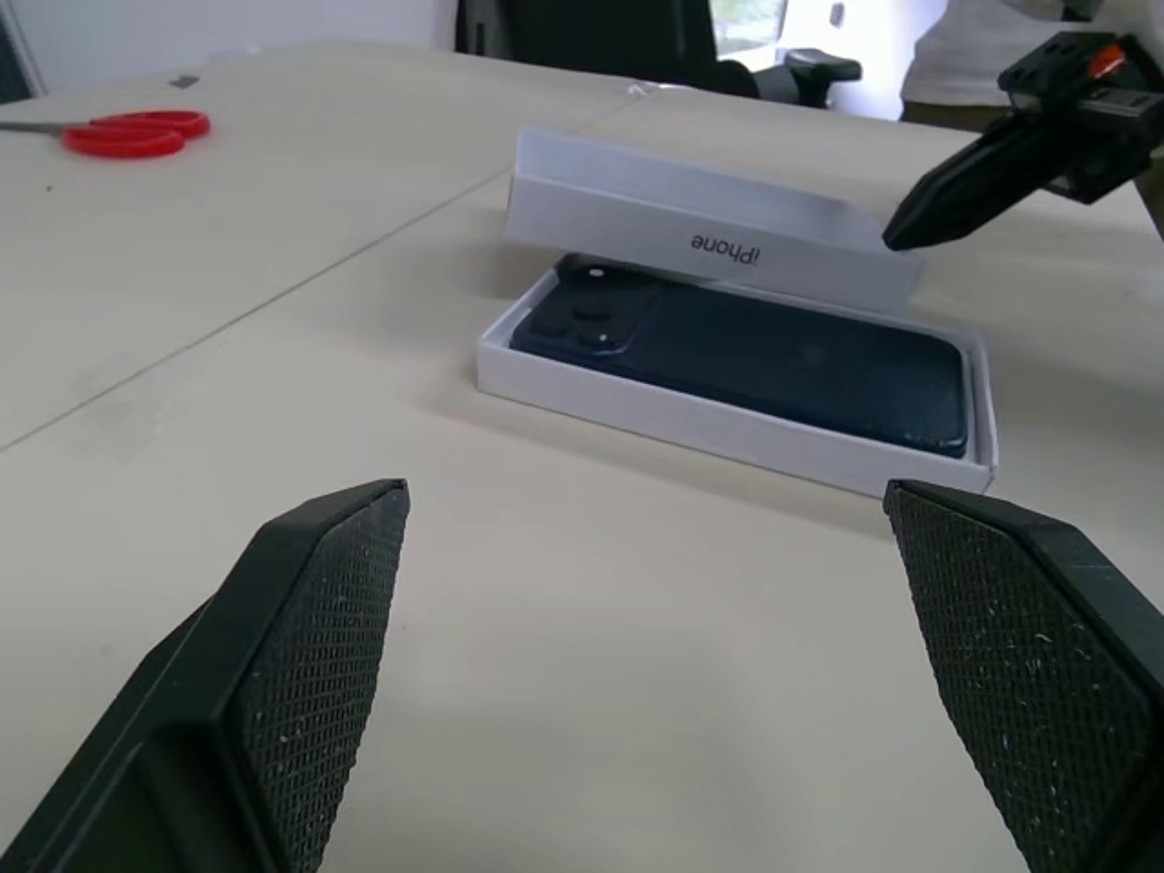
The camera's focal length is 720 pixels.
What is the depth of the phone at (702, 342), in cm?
26.5
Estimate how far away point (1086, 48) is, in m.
0.270
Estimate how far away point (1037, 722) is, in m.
0.069
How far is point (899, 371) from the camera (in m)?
0.265
